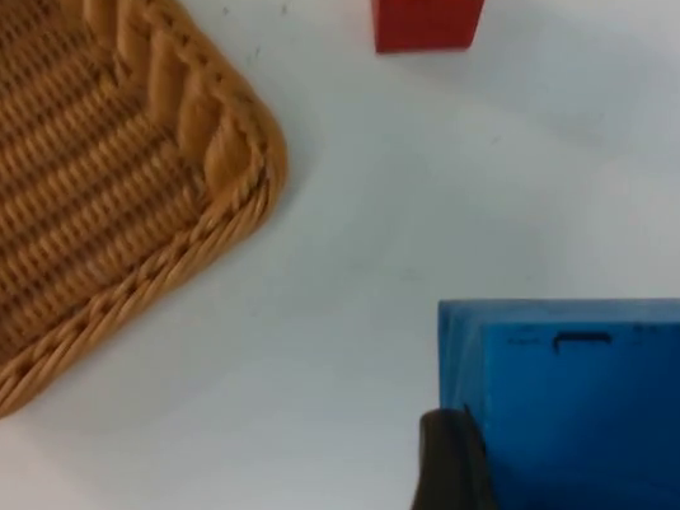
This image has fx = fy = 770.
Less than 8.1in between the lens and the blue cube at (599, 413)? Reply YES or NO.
YES
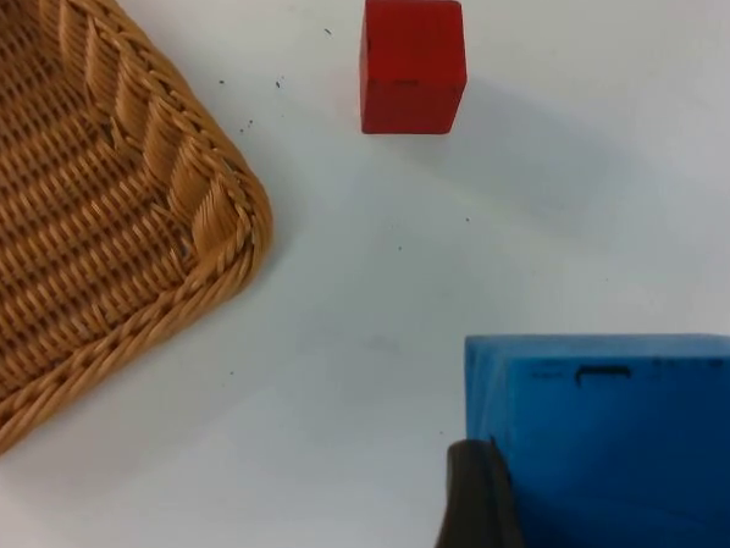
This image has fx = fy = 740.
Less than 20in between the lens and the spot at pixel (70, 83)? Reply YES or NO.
YES
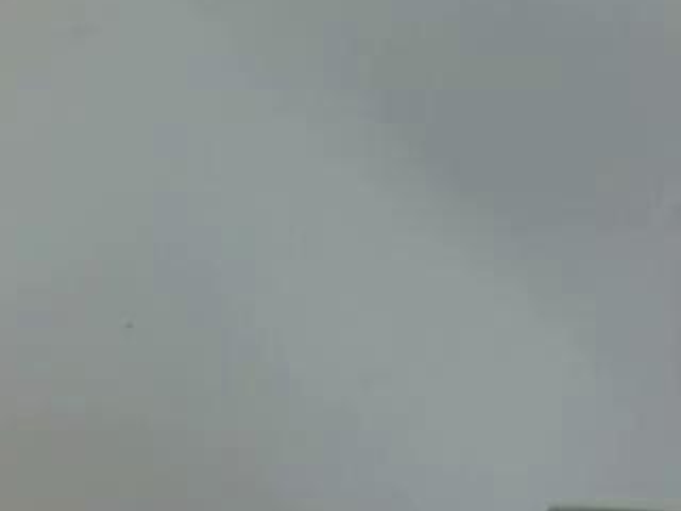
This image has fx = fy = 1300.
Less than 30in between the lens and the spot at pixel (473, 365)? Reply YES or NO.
YES
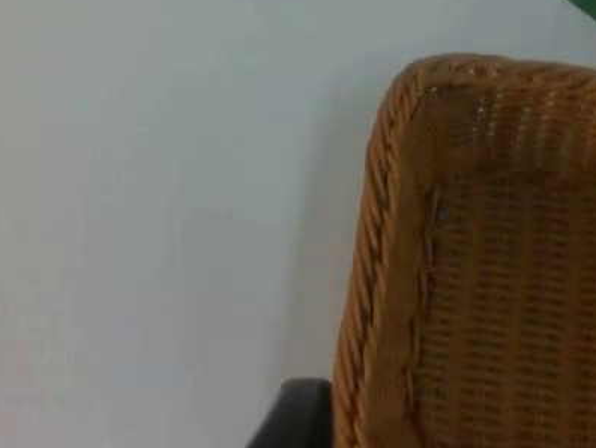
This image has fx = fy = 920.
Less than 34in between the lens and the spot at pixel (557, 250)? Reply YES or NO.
YES
